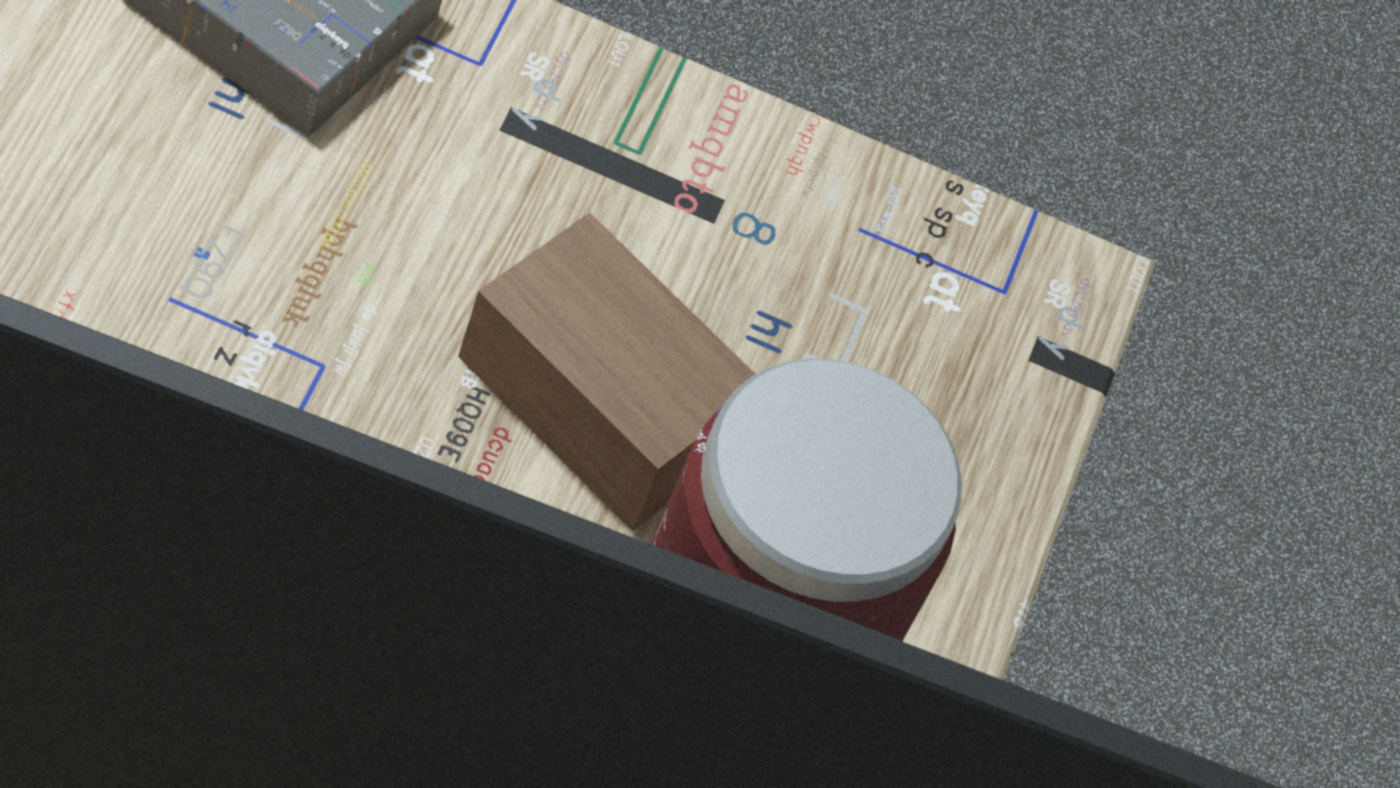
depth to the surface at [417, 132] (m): 1.3
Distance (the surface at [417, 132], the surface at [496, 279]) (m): 0.1
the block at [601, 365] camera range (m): 1.2
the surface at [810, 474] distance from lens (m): 1.1
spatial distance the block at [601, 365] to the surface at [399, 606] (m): 0.5
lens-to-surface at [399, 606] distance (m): 0.8
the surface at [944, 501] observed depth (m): 1.1
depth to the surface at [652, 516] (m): 1.3
